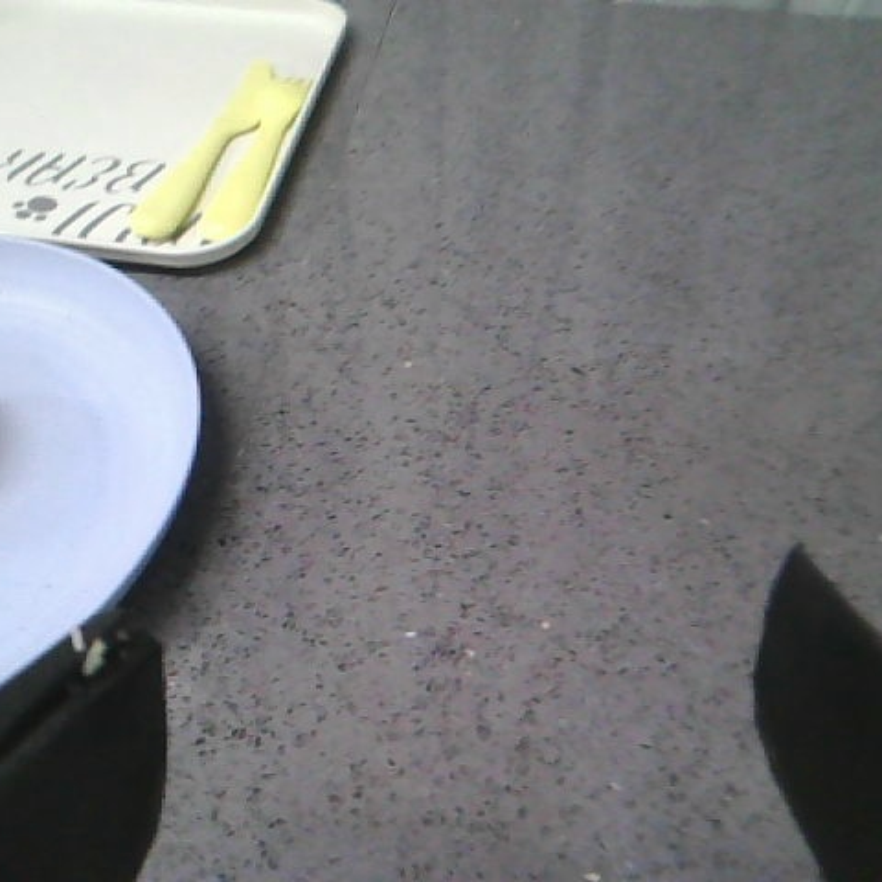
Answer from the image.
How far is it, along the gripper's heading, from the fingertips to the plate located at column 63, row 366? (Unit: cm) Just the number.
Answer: 23.4
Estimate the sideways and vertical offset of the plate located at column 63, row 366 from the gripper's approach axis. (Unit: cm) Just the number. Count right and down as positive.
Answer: (-14.7, 3.2)
